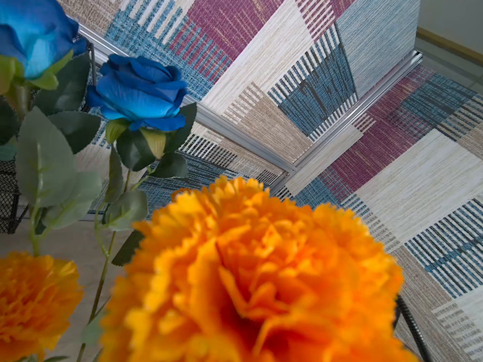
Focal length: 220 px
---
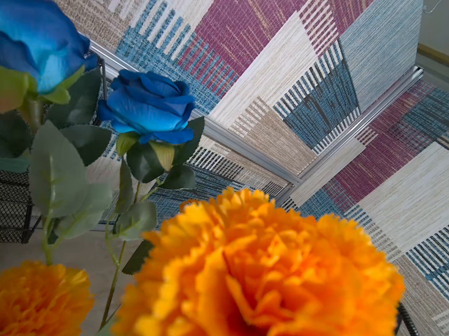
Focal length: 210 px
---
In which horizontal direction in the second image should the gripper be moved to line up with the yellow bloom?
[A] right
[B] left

B

